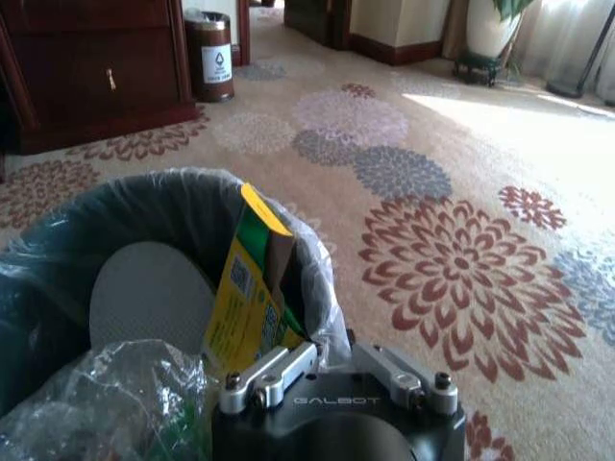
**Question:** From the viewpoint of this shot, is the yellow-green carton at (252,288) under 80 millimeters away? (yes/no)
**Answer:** no

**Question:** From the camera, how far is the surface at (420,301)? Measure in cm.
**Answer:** 75.1 centimeters

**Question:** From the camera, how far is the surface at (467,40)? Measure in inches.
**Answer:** 82.3 inches

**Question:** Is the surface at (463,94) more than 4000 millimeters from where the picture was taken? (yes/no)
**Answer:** no

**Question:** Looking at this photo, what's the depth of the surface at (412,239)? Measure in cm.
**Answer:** 91.0 centimeters

